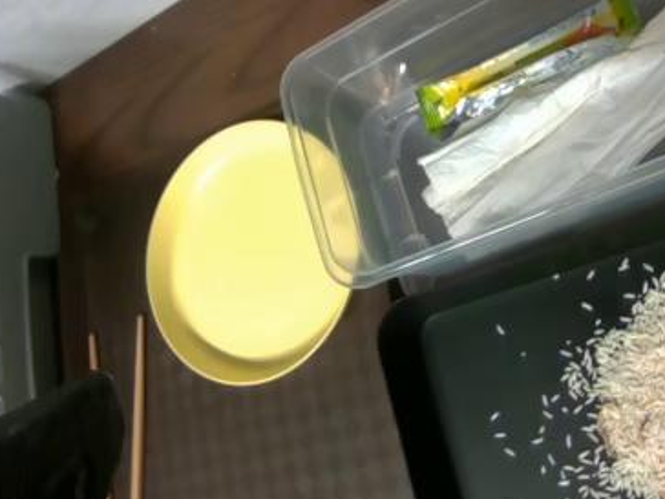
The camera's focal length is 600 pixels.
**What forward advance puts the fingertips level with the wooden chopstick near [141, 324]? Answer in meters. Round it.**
0.32 m

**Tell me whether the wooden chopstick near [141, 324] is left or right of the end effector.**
Left

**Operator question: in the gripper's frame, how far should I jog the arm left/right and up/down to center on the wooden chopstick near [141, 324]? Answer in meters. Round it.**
0.21 m to the left, 0.21 m down

